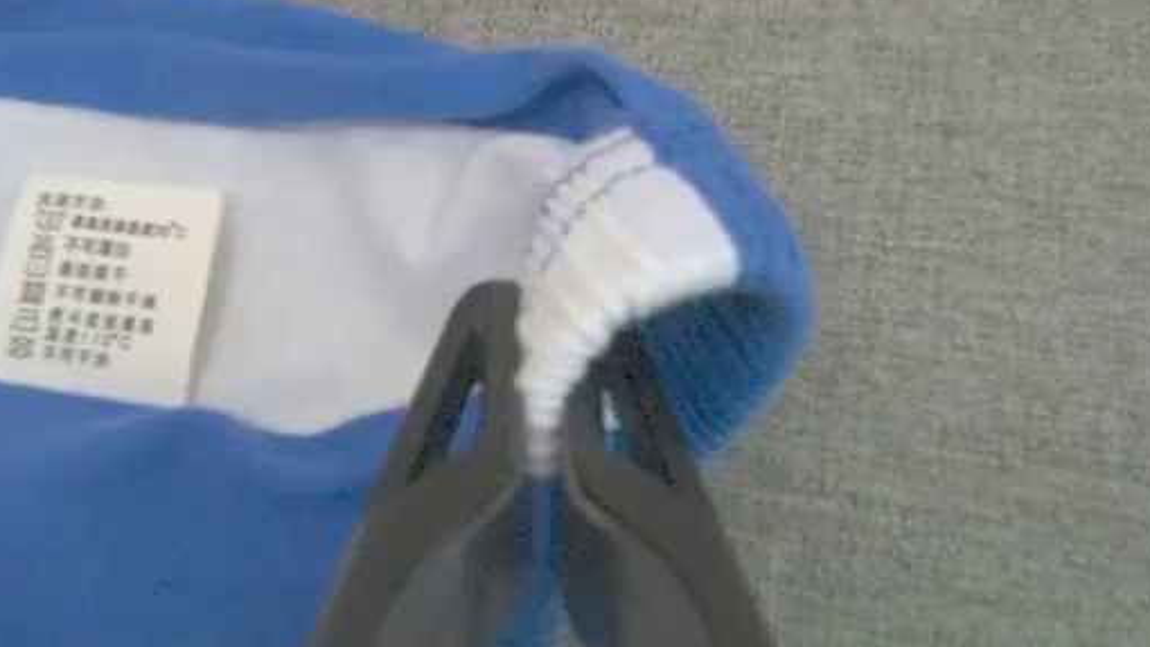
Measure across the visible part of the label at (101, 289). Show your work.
Actual size ~ 2.7 cm
Opposite edges: (81, 392), (123, 180)
Apparent size = sqrt((123 - 81)**2 + (392 - 180)**2) = 216 px
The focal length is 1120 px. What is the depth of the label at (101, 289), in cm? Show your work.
Depth = focal length * actual size / apparent size = 1120 * 2.7 / 216 = 14.0 cm
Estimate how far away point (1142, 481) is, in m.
0.117
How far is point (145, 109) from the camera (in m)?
0.145
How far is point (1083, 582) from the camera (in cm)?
11.5
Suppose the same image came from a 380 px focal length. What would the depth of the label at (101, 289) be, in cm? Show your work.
Depth = focal length * actual size / apparent size = 380 * 2.7 / 216 = 4.8 cm
